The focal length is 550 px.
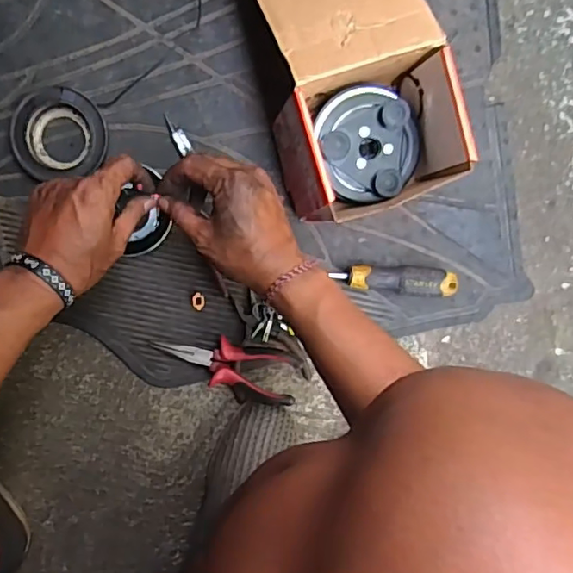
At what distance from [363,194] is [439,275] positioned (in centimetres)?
12.1

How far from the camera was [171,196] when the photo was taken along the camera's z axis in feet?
1.525

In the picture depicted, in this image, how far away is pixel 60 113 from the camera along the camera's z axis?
553 millimetres

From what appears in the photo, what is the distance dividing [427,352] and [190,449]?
0.951 feet

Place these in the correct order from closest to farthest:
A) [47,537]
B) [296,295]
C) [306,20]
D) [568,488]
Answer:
[568,488]
[296,295]
[306,20]
[47,537]

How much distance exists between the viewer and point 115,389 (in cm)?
57.8

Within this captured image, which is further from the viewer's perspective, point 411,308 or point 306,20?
point 411,308

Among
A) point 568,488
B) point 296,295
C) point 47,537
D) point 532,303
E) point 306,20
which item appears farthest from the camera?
point 532,303

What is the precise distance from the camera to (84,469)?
1.879 feet

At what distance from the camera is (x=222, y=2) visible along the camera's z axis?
1.884ft

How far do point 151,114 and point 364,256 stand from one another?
273mm

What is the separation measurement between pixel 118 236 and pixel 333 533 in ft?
1.030

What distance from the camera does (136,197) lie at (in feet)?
1.484

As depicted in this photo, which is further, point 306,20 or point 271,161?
point 271,161

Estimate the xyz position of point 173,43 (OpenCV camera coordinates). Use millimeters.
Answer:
(-120, -248, 570)

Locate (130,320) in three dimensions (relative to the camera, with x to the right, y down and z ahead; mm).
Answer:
(-170, 37, 577)

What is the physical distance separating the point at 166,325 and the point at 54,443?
0.592 ft

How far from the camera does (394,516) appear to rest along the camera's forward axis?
16.2 centimetres

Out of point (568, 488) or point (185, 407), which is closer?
point (568, 488)

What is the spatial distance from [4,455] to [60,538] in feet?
0.365

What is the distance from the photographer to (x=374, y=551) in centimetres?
16.2

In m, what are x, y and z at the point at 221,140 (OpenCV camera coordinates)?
(-0.072, -0.151, 0.585)

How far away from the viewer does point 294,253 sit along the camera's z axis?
1.450 ft
